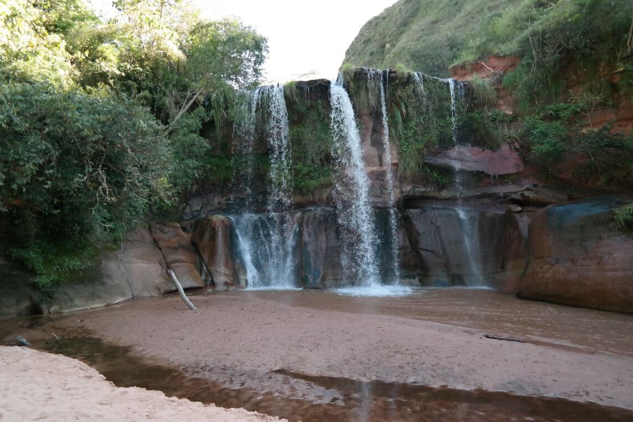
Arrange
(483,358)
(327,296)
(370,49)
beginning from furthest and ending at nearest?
(370,49) → (327,296) → (483,358)

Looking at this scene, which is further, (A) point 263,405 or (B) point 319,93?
(B) point 319,93

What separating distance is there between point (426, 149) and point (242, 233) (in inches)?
290

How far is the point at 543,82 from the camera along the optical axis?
1508 centimetres

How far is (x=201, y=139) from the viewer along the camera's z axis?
13966mm

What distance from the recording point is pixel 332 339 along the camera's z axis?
665 cm

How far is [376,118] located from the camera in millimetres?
16259

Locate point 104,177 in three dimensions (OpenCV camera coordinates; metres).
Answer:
(-4.38, -0.69, 8.78)

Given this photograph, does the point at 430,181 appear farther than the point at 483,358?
Yes

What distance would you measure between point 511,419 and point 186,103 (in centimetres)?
1404

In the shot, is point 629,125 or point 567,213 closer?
point 567,213

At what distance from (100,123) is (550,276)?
424 inches

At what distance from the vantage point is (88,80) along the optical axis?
12506 millimetres

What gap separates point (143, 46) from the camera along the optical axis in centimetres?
1390

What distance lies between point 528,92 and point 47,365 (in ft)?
53.0

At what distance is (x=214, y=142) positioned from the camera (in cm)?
1665

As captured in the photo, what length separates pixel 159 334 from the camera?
291 inches

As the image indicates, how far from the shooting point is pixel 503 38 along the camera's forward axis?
19033 millimetres

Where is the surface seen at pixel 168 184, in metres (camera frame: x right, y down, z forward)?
(-3.67, -0.66, 10.47)

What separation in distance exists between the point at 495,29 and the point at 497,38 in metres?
0.44

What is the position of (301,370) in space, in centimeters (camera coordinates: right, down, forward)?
(-20, 209, 559)

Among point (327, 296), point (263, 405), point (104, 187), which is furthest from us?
point (327, 296)

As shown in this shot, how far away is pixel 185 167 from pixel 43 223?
4.25 m
